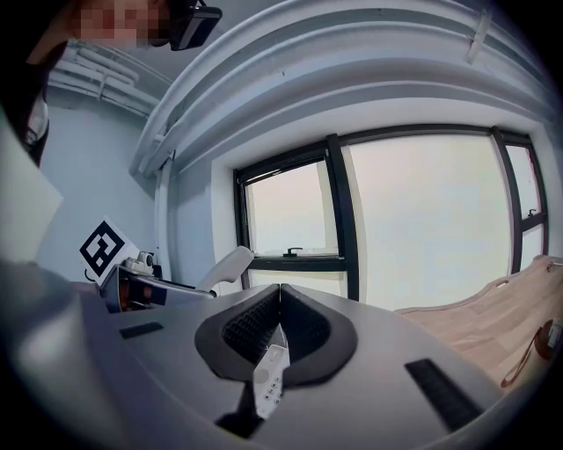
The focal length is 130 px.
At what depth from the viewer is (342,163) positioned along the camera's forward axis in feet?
2.621

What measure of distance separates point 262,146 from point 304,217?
635 millimetres

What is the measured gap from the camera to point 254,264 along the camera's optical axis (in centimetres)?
115.4

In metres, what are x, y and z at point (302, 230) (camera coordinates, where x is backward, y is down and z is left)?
(-1.027, 0.058, -0.153)

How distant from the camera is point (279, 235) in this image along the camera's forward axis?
111.3 centimetres

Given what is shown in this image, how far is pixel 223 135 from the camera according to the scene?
38.59 inches

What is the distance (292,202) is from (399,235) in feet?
2.693

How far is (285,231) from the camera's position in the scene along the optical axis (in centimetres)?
108.8

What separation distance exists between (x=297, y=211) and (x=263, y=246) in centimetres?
44.7

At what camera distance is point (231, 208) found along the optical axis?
1174mm

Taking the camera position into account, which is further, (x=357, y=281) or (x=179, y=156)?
(x=179, y=156)

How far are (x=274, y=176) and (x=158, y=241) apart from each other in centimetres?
132.0

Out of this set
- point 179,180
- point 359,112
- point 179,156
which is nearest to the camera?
point 359,112

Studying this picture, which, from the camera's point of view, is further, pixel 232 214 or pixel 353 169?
pixel 232 214

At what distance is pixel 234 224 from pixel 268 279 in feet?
1.944

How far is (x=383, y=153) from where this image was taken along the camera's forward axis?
2.486ft

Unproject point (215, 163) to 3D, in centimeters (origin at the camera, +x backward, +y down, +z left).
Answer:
(-104.4, -52.4, 58.6)

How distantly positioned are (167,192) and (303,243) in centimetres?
148.6

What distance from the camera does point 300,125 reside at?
723 mm

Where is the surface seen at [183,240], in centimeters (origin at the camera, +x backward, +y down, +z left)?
(-121.5, 18.2, 105.0)

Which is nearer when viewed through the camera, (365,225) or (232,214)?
(365,225)

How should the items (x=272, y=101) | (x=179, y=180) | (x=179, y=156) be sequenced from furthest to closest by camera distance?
(x=179, y=180) > (x=179, y=156) > (x=272, y=101)

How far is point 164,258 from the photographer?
3.495 feet
